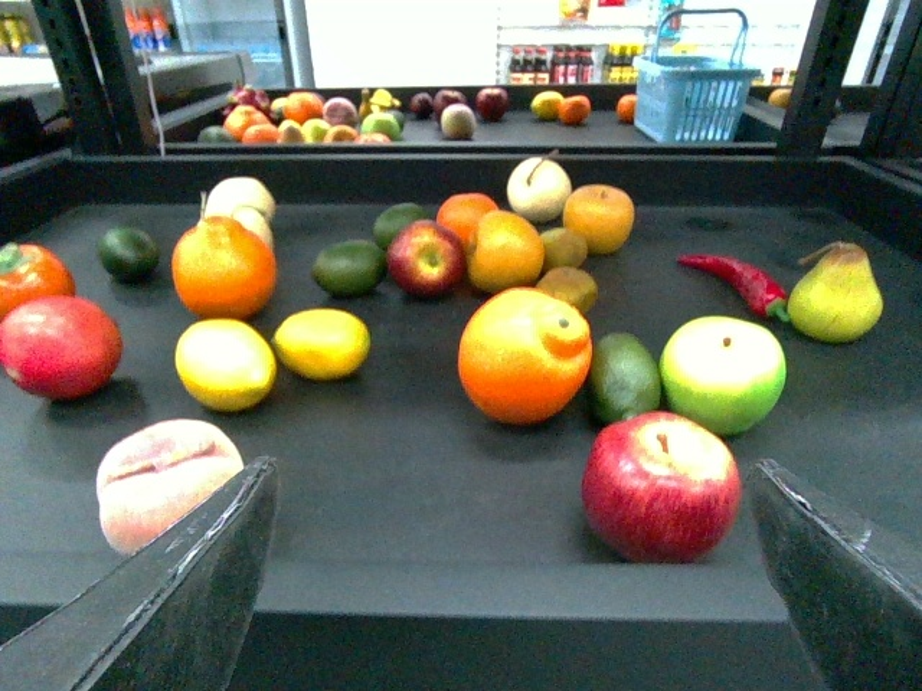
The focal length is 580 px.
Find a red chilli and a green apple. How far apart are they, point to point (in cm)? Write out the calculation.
Red chilli: pixel (735, 281), depth: about 62.8 cm
Green apple: pixel (721, 372), depth: about 38.9 cm
Offset across the image: about 15.5 cm
Depth offset = 62.8 - 38.9 = 23.9 cm
Straight-line distance = sqrt(offset across the image^2 + depth offset^2) = sqrt(15.5^2 + 23.9^2) = 28.5 cm
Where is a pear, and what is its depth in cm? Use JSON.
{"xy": [834, 295], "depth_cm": 51.6}
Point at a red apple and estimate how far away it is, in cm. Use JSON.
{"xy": [661, 485], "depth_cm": 28.3}
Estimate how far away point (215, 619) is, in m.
0.079
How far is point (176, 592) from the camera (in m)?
0.070
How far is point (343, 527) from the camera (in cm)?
35.2
